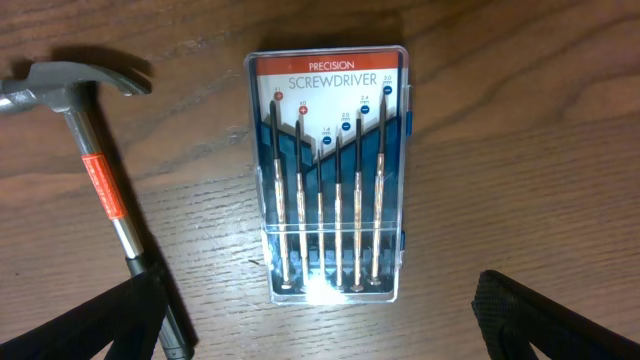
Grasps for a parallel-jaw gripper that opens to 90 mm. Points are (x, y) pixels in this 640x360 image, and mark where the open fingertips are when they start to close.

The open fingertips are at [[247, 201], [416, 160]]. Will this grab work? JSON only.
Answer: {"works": true}

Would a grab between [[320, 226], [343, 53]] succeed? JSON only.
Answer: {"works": false, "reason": "too_narrow"}

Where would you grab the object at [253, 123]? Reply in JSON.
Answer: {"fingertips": [[244, 188], [417, 183]]}

